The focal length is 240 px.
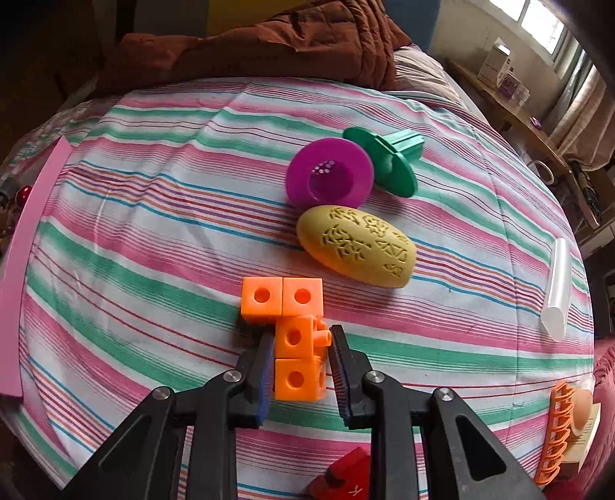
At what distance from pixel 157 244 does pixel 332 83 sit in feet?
0.973

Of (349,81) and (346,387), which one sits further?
(349,81)

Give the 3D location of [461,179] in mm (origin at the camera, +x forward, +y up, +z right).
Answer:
(201, 96, 173)

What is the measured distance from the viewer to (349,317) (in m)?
0.134

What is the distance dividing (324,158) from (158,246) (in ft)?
0.396

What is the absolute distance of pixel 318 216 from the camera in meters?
0.132

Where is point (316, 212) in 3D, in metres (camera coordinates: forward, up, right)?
(0.133, 0.032, 0.008)

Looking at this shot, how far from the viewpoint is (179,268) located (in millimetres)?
134

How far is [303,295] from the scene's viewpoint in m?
0.117

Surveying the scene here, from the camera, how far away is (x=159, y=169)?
162 mm

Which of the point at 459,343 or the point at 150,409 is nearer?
the point at 150,409

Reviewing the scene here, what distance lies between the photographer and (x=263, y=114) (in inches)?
7.94

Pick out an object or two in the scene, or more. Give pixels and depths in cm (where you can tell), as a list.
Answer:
- purple disc (331,173): 14.4 cm
- red block (346,481)
- orange blocks (298,346): 10.7 cm
- clear tube (555,289)
- orange rack (554,435)
- green disc (392,162): 15.4 cm

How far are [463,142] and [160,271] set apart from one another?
0.372 metres

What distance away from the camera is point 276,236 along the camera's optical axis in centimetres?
15.1

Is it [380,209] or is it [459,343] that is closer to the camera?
[459,343]

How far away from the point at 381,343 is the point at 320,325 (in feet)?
0.145

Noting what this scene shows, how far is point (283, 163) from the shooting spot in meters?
0.178
